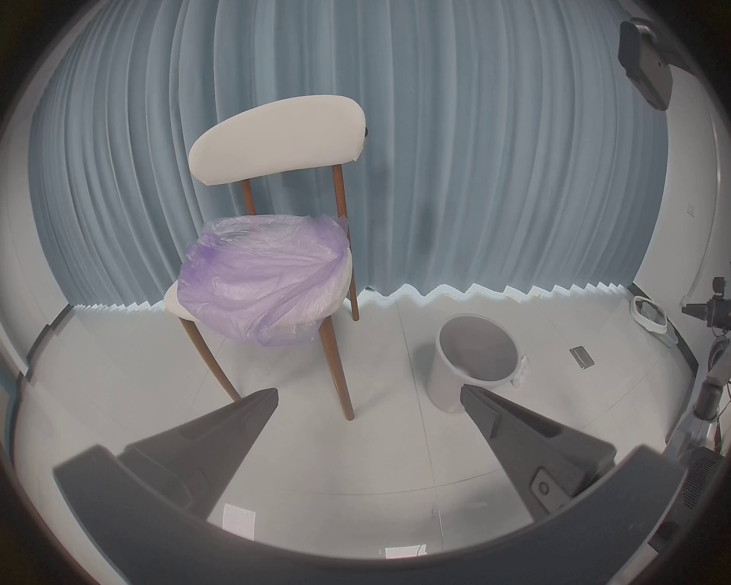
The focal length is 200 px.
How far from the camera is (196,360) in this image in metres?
0.618

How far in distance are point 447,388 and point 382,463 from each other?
0.262 meters

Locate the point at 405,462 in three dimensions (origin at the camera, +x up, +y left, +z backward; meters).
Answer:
(-0.444, -0.103, -0.408)

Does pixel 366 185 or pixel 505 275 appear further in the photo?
pixel 505 275

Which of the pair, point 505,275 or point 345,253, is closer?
point 345,253

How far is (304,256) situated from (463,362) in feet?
1.871

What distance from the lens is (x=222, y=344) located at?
700mm

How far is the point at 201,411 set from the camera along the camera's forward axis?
46.8cm

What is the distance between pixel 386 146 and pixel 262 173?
0.385 meters

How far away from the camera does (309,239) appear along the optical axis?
38.0 centimetres

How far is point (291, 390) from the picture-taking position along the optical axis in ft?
1.883

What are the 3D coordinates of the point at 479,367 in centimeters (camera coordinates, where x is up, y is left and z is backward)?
(-23.4, -35.4, -54.1)

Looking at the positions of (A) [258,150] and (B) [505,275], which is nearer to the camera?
(A) [258,150]

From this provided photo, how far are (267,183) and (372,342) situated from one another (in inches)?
28.09

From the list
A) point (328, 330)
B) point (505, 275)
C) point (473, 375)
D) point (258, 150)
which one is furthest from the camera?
point (505, 275)

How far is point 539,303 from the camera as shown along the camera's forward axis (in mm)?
941

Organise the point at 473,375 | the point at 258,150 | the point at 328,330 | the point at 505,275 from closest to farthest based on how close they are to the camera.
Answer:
the point at 328,330 → the point at 258,150 → the point at 473,375 → the point at 505,275

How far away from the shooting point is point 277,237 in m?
0.384

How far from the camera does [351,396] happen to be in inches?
22.46

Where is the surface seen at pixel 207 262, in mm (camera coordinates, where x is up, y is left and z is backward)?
(58, 303, -312)

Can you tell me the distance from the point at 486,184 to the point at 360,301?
744 mm

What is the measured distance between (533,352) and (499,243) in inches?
20.37

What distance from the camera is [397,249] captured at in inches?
31.28
